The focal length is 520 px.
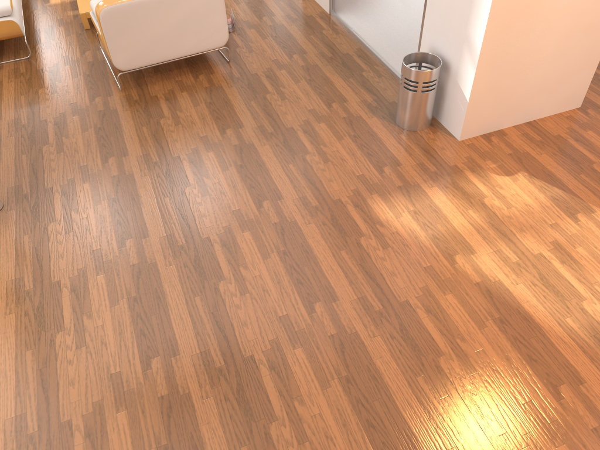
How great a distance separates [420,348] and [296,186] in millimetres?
1270

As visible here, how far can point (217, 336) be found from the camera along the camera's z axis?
2.45 meters

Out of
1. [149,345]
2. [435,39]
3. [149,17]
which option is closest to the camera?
[149,345]

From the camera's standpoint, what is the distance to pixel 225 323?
2.49m

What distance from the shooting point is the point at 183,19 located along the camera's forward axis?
12.5 ft

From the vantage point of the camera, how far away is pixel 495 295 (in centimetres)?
257

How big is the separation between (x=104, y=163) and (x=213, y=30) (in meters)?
1.39

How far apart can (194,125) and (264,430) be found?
225 centimetres

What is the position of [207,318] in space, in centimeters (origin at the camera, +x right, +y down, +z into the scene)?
(-45, 45, 252)

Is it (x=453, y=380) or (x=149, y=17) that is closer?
(x=453, y=380)

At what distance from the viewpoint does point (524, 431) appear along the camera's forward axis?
2092mm

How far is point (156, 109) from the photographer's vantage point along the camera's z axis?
3.81 metres

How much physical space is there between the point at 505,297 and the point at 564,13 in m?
1.75

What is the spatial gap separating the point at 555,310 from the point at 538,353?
0.91ft

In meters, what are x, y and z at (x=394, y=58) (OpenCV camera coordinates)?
(0.72, -1.28, 3.98)

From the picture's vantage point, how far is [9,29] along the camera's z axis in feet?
13.8

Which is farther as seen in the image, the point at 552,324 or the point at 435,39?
the point at 435,39

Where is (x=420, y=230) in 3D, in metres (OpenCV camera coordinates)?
(0.67, 0.03, 2.88)

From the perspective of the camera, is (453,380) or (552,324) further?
(552,324)

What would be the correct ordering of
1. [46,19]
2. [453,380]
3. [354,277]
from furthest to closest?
1. [46,19]
2. [354,277]
3. [453,380]

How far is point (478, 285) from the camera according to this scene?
261cm

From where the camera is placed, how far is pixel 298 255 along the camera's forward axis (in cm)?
278

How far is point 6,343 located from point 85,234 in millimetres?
726
